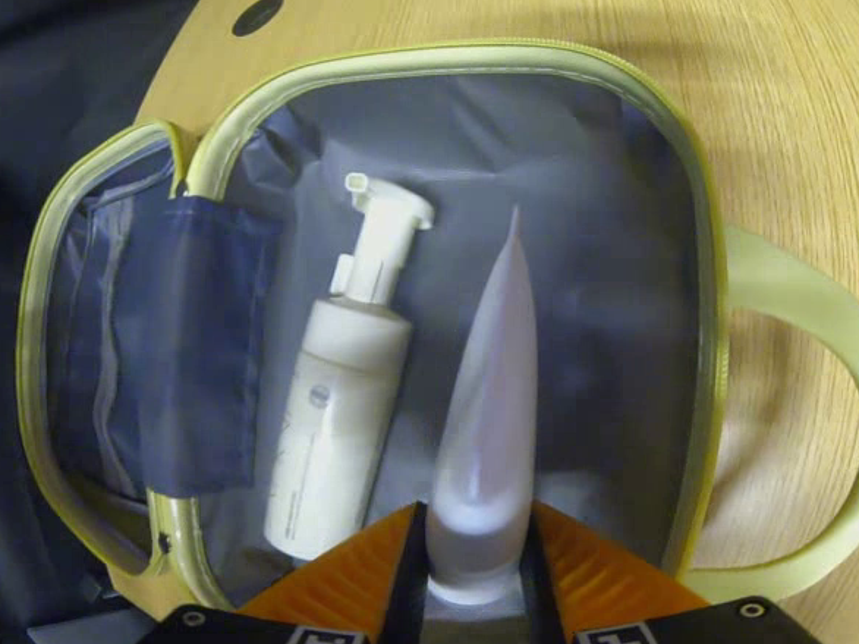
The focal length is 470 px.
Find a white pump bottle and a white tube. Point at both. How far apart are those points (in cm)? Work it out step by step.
White pump bottle: at (342, 411), depth ≈ 18.6 cm
White tube: at (491, 396), depth ≈ 11.3 cm
Difference across the image ≈ 6.1 cm
Depth difference = 18.6 − 11.3 = 7.3 cm
Total distance = √(difference across the image² + depth difference²) = √(6.1² + 7.3²) = 9.5 cm
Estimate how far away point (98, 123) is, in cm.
36.1
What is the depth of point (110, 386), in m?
0.24
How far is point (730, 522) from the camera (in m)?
0.17
